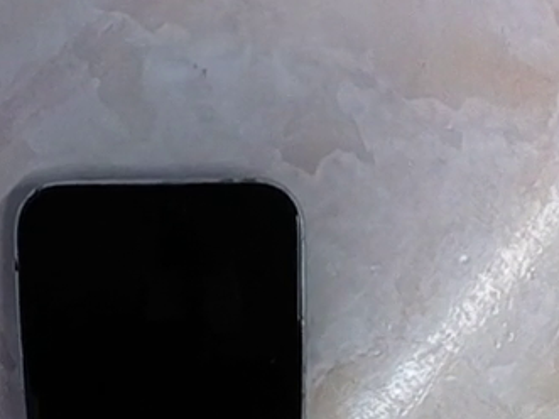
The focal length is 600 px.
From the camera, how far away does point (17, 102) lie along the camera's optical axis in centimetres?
14.5

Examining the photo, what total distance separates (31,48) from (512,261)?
0.484 ft

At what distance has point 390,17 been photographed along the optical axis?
0.162m

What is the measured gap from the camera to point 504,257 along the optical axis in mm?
165

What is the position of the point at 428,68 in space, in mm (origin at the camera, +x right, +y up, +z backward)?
(43, 39, -163)

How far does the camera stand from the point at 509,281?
0.165 m

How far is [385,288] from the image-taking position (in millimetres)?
159

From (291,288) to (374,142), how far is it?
0.045 meters

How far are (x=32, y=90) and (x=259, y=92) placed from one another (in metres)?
0.060

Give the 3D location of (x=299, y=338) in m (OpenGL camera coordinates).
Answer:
(0.005, -0.032, -0.147)

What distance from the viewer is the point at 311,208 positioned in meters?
0.157

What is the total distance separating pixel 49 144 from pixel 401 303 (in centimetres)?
10.3

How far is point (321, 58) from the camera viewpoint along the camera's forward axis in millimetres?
158

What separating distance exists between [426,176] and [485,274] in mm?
33

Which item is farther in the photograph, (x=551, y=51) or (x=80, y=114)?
(x=551, y=51)

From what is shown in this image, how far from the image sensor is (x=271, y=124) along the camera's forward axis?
0.510 ft

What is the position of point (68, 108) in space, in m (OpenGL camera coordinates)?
(-0.055, 0.026, -0.147)

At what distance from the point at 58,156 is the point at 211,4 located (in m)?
0.058

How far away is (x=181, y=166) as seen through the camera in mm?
152
